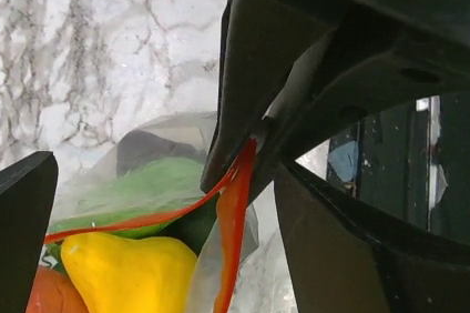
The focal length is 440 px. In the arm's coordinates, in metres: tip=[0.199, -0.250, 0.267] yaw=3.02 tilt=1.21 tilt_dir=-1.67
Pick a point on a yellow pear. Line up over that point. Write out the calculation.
Yellow pear: pixel (131, 283)
Spot straight below the gripper: (187, 230)
Gap right in the picture: about -0.025 m
Gap up in the picture: about -0.039 m
Picture right, in the arm's axes = (cos(yaw), sin(yaw)) = (cos(3.02), sin(3.02)) = (-0.993, 0.121)
Picture up, in the arm's axes = (-sin(yaw), cos(yaw)) = (-0.121, -0.993)
Move = gap right * picture right + gap up * picture up = -0.025 * (-0.993, 0.121) + (-0.039) * (-0.121, -0.993) = (0.030, 0.036) m
Goal = tip + move = (0.199, -0.250) + (0.030, 0.036) = (0.229, -0.214) m
Length of the move = sqrt(0.030^2 + 0.036^2) = 0.047 m
Lined up before moving (within 0.02 m)? 0.047 >= 0.02, so no
